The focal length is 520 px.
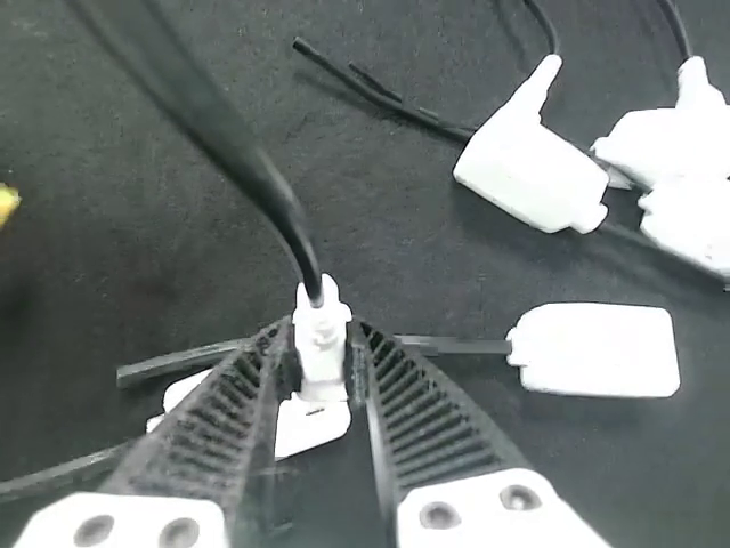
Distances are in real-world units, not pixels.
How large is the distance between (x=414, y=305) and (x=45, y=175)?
13.5 centimetres

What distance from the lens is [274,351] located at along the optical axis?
0.115 m

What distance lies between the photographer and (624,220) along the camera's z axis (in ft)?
0.713

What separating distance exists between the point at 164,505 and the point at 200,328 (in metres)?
0.101

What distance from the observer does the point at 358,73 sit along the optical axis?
215mm

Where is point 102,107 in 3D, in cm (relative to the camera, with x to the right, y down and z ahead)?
(-9.3, -5.7, 18.9)

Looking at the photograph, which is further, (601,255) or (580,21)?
(580,21)

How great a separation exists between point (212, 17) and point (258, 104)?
4.3 centimetres

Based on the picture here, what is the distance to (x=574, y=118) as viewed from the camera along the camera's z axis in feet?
0.754

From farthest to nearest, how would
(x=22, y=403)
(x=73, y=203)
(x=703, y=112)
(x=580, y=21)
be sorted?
(x=580, y=21) > (x=703, y=112) > (x=73, y=203) > (x=22, y=403)

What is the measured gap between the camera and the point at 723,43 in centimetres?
26.5

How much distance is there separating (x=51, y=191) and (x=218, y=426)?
4.97 inches

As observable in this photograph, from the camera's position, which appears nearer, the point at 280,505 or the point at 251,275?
the point at 280,505

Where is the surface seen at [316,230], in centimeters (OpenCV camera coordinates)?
(-1.5, -1.3, 19.0)

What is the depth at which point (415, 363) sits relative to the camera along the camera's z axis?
0.111 m

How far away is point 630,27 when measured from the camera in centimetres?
25.5

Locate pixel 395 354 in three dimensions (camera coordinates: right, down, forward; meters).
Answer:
(0.008, 0.020, 0.115)

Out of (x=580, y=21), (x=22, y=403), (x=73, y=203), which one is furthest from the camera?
(x=580, y=21)

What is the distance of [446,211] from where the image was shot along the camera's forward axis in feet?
0.666

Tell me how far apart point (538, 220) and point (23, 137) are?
18.9 cm

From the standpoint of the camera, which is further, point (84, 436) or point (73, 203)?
point (73, 203)

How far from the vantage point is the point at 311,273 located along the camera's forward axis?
0.327 ft
